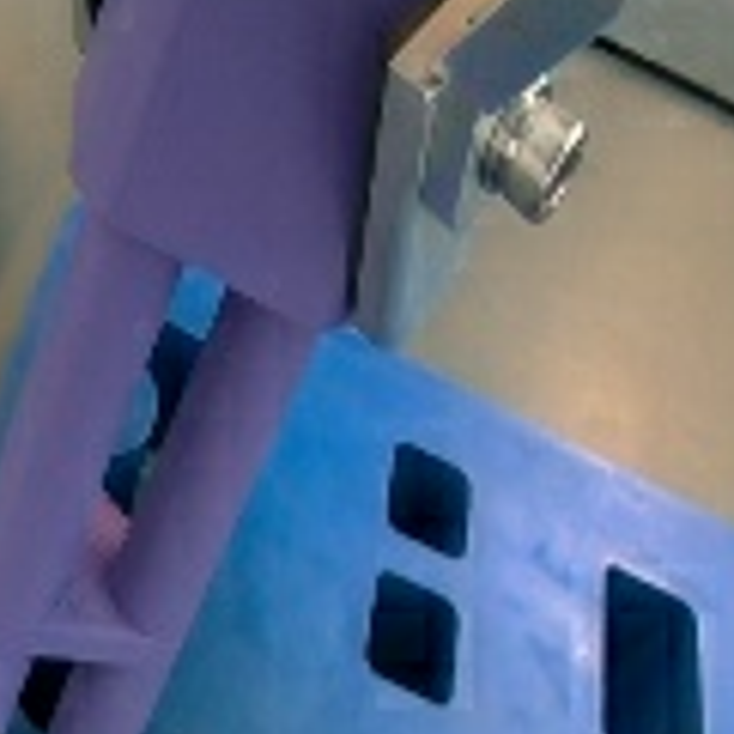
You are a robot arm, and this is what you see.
how far away is the point at [676, 403] from the camera in this shot
A rough figure will do.
It's about 16 inches away.
More than 5 inches between the camera and the point at [639, 536]? True or false?
True.
Looking at this photo, what's the depth of the point at [245, 603]? A rough figure will do.
It's roughly 9 inches from the lens.
Estimate the distance that separates the point at [676, 403] and the point at [482, 530]. A rough figure will do.
Close to 6 inches.
Tell me: the point at [142, 257] or the point at [482, 530], which is nearer the camera?
The point at [142, 257] is nearer.
camera distance: the point at [178, 227] less than the point at [69, 603]? True or false?
True.
Estimate, in the real 3D scene, the distance from the point at [69, 603] to the point at [178, 227]. A rough figure will do.
approx 2 inches
Find the distance between the point at [245, 603] and the point at [639, 536]. A rough figure will do.
About 5 inches apart.
